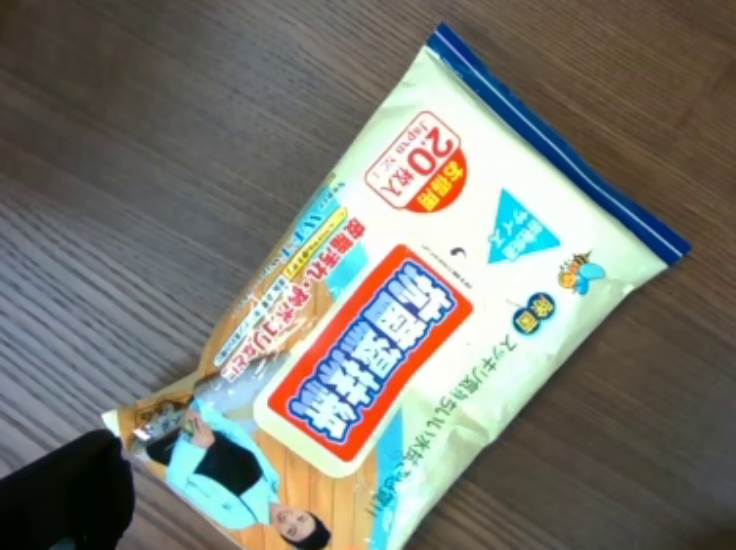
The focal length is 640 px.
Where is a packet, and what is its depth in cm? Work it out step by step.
Location: (461, 252)
Edges: (214, 523), (561, 140)
Span in pixels = sqrt((561 - 214)**2 + (523 - 140)**2) = 517 px
Physical span ~ 20.9 cm
Distance = focal length * physical span / span in pixels = 640 * 20.9 / 517 = 25.9 cm
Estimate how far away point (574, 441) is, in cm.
29.1
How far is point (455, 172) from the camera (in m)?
0.256
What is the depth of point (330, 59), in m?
0.275
